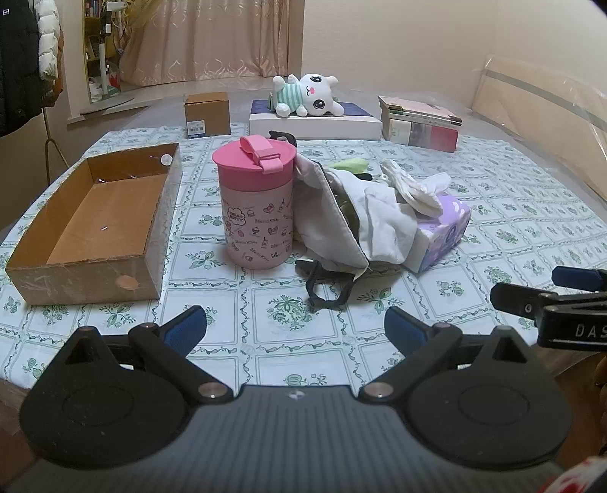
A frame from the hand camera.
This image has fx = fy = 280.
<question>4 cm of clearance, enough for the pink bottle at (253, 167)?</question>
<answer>no</answer>
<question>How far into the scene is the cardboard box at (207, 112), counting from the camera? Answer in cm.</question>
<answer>I'd estimate 67.7 cm.</answer>
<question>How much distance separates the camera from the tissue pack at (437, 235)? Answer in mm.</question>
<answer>It's 307 mm away.</answer>
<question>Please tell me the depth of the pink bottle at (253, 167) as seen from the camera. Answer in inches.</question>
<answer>Its depth is about 10.3 in.</answer>
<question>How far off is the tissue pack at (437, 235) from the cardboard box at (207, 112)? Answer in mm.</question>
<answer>643 mm or so.</answer>
